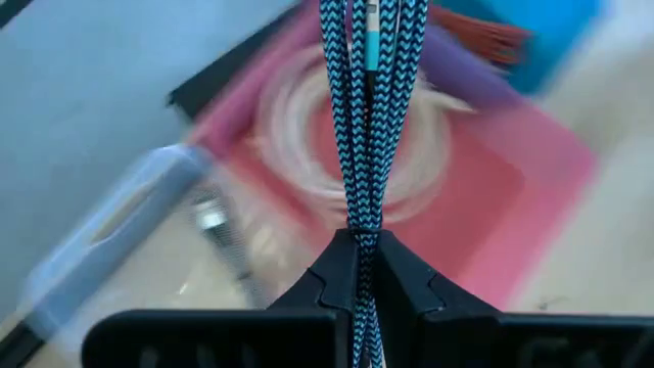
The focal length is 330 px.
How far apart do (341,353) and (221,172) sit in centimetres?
26.6

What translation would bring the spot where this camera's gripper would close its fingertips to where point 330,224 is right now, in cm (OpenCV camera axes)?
(-1.0, 1.2, 16.8)

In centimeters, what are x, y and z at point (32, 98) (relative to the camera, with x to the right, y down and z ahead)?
(-27.0, -8.0, 29.6)

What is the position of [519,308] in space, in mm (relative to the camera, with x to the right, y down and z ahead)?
(170, 108, 294)

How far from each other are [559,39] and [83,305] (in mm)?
502

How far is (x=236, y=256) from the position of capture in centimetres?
27.1

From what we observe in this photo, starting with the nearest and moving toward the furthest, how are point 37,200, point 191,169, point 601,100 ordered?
point 191,169 → point 37,200 → point 601,100

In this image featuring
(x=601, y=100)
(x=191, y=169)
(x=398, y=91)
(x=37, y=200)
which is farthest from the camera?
(x=601, y=100)

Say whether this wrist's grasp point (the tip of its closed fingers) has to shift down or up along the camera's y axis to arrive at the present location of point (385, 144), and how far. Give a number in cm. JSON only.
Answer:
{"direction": "up", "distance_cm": 3.1}

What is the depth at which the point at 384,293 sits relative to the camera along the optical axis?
8.0cm

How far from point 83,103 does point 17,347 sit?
20.7cm

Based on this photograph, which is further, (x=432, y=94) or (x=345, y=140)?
(x=432, y=94)

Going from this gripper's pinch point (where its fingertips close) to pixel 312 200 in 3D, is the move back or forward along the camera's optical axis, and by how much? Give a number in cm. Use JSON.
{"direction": "forward", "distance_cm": 16.2}

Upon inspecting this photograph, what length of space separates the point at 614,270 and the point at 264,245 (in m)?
0.324

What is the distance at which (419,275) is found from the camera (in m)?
0.073

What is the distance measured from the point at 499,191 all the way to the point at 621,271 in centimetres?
13.5

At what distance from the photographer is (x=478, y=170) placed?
312 mm

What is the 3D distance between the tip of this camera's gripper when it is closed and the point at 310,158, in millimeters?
188

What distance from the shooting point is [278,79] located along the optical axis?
0.276 m

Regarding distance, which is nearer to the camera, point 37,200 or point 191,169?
point 191,169

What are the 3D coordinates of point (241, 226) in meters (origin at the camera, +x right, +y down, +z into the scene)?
(-0.077, 0.034, 0.289)

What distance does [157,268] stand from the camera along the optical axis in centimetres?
28.0

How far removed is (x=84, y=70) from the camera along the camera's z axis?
305 mm

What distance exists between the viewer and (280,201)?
0.288m

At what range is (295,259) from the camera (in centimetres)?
28.8

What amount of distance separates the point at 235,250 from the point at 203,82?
15.9cm

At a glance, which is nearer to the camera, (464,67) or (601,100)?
(464,67)
